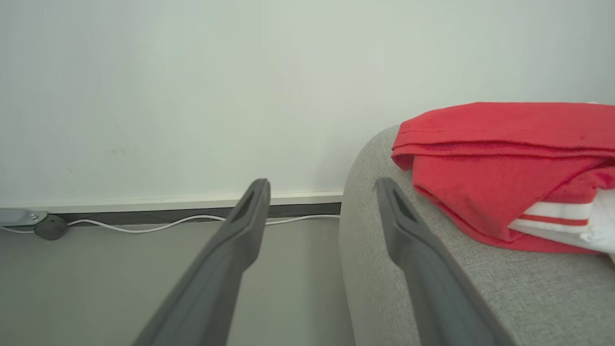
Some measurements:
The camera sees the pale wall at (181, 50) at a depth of 40.7 cm.
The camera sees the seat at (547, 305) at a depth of 13.3 cm.
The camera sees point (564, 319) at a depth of 12.6 cm.
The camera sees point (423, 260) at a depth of 7.4 cm.
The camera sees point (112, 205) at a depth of 57.2 cm.
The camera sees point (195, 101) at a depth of 45.7 cm.
